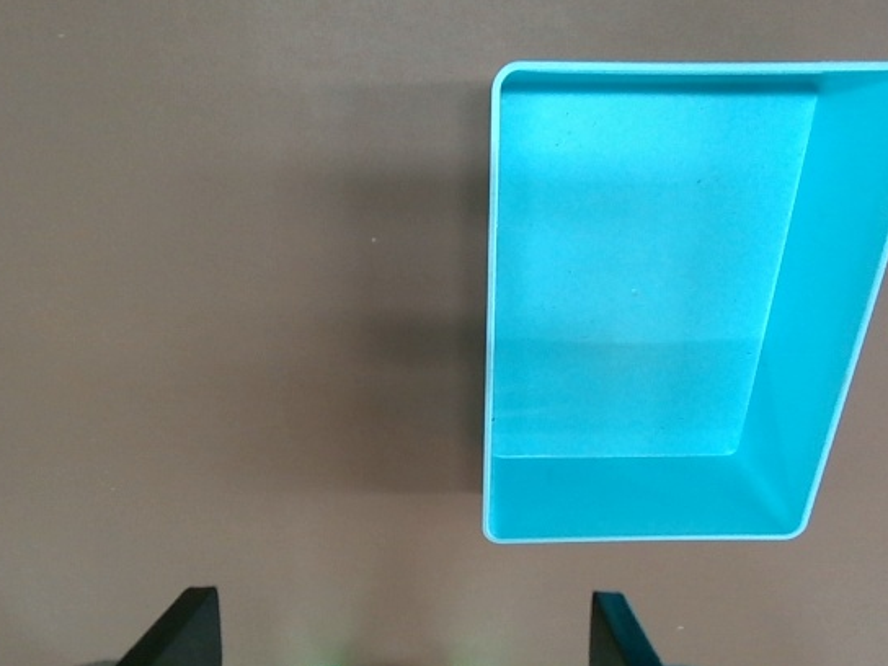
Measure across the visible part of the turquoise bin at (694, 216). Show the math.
Real size ≈ 25.5 cm
Opposite edges: (488, 301), (874, 301)
Size in pixels = 874 - 488 = 386 px
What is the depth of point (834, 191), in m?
0.41
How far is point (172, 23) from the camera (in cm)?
40.6
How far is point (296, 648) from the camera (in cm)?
65.2
